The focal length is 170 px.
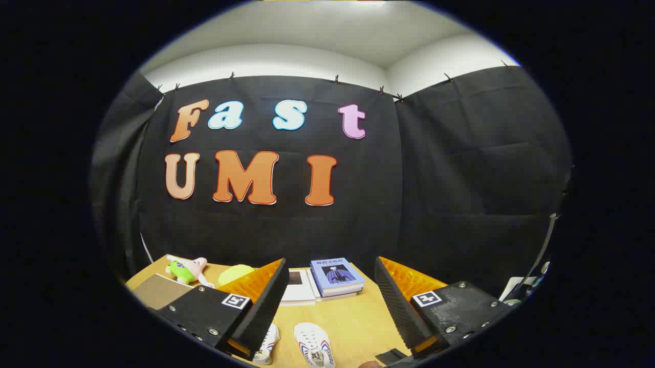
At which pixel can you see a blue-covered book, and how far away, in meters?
(335, 275), 0.536 meters

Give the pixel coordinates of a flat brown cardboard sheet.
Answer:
(158,291)

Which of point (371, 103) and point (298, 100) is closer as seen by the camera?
point (298, 100)

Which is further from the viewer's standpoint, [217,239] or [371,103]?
[371,103]

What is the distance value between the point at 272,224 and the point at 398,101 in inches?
52.14

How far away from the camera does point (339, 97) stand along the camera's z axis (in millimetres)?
965

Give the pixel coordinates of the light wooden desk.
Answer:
(358,319)

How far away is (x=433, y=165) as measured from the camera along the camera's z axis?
83.1 centimetres

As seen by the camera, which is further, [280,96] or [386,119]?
[386,119]

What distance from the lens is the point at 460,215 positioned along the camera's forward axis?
2.184 feet

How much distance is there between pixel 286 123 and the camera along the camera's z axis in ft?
2.831

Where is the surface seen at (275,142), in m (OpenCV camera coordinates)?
(-0.313, -0.303, 0.842)

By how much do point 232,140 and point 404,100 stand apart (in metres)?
1.213

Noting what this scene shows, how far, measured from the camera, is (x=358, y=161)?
0.976 metres

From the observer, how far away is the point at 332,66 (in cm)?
113.8

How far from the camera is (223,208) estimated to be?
750 millimetres

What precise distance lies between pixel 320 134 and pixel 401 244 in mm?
928

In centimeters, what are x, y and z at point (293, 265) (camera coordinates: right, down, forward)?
(-21.7, 47.9, 84.2)

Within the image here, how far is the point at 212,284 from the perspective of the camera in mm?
449

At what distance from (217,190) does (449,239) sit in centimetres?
126.2
